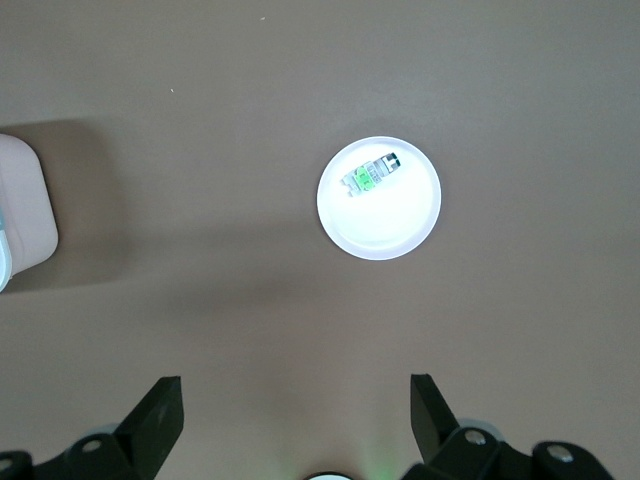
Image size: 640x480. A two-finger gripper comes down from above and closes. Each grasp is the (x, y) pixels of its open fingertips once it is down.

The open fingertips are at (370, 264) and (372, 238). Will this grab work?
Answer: Yes

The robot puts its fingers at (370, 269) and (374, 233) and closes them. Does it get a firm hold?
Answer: Yes

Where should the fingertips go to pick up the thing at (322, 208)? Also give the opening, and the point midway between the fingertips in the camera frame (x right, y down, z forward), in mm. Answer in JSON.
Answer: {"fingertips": [[336, 250], [351, 231]], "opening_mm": 39, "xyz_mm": [34, 0, 603]}

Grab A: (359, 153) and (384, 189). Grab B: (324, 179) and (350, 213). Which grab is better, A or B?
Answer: A

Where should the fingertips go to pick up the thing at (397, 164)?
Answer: [[361, 156], [380, 187]]

